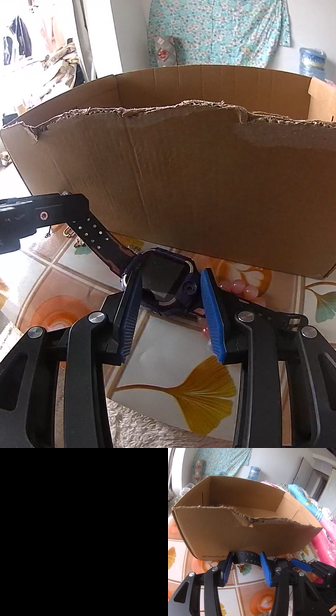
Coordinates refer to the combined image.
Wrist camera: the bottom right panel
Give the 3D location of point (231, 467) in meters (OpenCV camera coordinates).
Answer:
(-0.477, -1.650, 1.481)

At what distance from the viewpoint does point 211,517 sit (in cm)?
6.4

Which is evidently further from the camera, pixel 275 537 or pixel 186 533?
pixel 275 537

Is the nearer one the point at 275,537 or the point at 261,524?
the point at 261,524

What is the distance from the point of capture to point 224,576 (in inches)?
2.51

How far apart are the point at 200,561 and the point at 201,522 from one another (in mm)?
103

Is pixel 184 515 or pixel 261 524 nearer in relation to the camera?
pixel 184 515

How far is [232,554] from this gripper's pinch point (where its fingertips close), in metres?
0.027

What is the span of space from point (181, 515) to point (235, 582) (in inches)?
5.25

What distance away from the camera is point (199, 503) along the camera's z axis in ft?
0.408

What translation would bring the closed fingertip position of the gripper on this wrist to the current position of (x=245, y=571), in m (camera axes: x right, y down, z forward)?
(-0.001, 0.038, 0.013)

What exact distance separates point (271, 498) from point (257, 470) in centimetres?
185.5

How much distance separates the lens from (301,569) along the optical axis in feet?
0.433

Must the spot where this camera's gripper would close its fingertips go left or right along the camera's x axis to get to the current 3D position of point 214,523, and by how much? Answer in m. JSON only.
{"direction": "left", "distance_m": 0.024}

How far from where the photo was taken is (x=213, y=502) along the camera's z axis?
0.255 meters

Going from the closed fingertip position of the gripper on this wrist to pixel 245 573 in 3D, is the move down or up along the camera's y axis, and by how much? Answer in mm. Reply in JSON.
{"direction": "down", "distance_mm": 40}

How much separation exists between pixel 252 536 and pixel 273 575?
0.053 meters

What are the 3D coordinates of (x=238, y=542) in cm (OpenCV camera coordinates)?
(-1.8, 1.4, 10.3)

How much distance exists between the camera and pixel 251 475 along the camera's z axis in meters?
1.651

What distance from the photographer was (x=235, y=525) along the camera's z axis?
7.8 centimetres

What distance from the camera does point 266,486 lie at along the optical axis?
0.865ft

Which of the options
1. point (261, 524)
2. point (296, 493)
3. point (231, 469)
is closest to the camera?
point (261, 524)

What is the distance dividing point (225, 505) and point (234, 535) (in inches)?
9.00

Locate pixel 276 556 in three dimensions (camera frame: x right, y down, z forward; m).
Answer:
(0.063, 0.062, 0.189)

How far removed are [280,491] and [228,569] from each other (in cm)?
33.2

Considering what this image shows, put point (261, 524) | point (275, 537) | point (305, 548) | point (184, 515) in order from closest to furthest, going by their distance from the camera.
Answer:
point (184, 515)
point (261, 524)
point (275, 537)
point (305, 548)

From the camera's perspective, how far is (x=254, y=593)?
114mm
